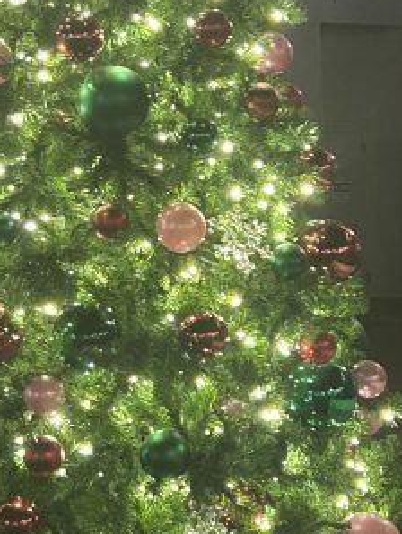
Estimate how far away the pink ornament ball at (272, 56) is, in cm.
271.9
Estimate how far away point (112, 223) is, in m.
2.469
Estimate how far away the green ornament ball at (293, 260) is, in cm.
255.9
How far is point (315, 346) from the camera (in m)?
2.562
